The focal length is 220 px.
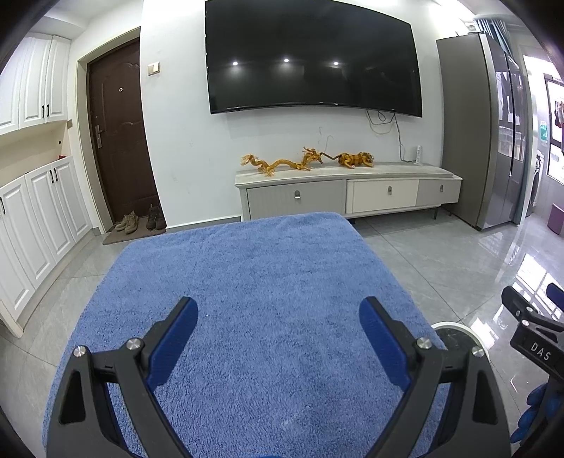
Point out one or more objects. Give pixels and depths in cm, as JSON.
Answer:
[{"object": "blue towel", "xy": [247, 282], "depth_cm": 35.3}, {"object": "brown door", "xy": [120, 134], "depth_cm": 153.9}]

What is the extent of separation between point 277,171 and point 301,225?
0.862 m

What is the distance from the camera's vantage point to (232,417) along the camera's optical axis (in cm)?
16.3

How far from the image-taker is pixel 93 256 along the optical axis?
1.409 m

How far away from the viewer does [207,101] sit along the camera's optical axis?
1121mm

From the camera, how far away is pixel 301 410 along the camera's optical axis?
0.550ft

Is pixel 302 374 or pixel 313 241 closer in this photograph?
pixel 302 374

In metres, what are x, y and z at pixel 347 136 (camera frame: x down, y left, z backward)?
(-0.718, -0.488, -1.362)

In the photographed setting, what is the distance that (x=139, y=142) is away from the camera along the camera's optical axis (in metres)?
1.632

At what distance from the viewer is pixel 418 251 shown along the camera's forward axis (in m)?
1.155

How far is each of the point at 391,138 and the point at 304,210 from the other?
96.9cm

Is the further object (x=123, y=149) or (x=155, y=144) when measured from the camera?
(x=123, y=149)

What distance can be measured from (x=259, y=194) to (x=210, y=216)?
52.3cm

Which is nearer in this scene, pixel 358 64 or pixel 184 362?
pixel 184 362

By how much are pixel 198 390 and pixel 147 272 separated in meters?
0.291

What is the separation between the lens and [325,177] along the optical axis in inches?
46.76

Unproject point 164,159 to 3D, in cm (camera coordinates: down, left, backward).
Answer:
(-53.1, 77.5, -125.2)

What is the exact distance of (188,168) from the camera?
4.306ft
